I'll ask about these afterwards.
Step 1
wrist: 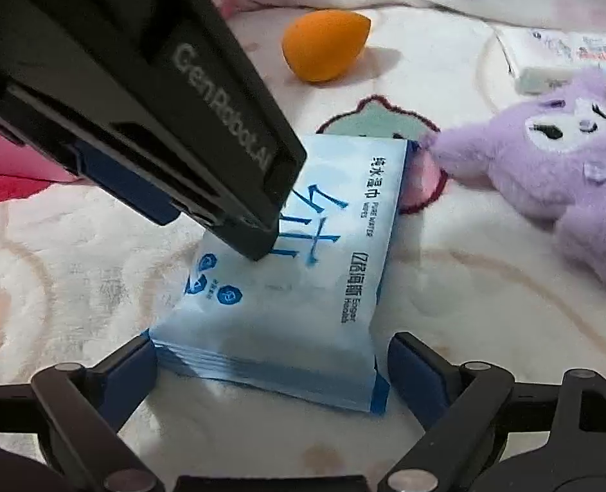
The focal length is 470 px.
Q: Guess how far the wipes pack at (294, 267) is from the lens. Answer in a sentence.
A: The estimated depth of the wipes pack at (294, 267) from the camera is 15.6 centimeters.
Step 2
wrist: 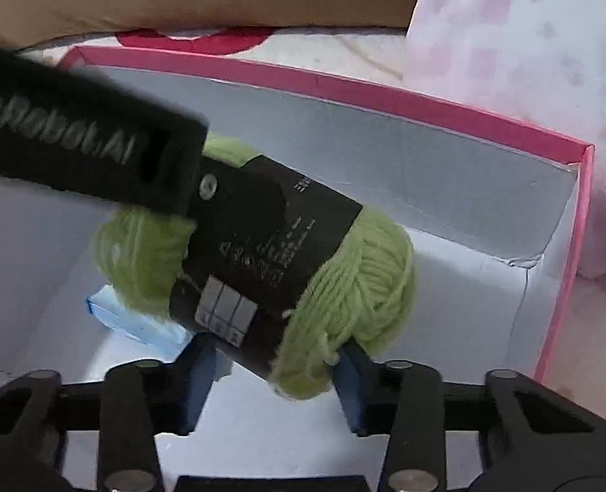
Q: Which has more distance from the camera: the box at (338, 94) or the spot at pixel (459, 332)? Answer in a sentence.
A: Of the spot at pixel (459, 332) and the box at (338, 94), the one with the larger depth is the spot at pixel (459, 332).
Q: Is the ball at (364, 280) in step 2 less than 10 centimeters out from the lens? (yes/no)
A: no
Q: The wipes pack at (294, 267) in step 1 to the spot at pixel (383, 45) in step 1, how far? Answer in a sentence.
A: The segment joining the wipes pack at (294, 267) in step 1 and the spot at pixel (383, 45) in step 1 has a length of 19.0 centimeters.
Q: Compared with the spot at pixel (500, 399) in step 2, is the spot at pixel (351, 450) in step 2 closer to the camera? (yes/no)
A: no
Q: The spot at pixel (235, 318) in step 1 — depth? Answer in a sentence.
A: The distance between the lens and the spot at pixel (235, 318) in step 1 is 14.7 centimeters.
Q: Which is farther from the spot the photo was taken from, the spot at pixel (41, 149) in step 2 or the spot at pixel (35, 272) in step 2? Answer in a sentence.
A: For the spot at pixel (41, 149) in step 2 versus the spot at pixel (35, 272) in step 2, the deeper object is the spot at pixel (35, 272) in step 2.
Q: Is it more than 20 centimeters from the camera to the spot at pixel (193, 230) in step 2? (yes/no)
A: no
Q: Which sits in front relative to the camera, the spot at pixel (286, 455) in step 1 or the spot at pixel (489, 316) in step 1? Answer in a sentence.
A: Between the spot at pixel (286, 455) in step 1 and the spot at pixel (489, 316) in step 1, the one more in the foreground is the spot at pixel (286, 455) in step 1.
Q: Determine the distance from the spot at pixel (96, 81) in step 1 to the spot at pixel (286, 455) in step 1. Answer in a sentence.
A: The spot at pixel (286, 455) in step 1 lies at a distance from the spot at pixel (96, 81) in step 1 of about 11.1 centimeters.
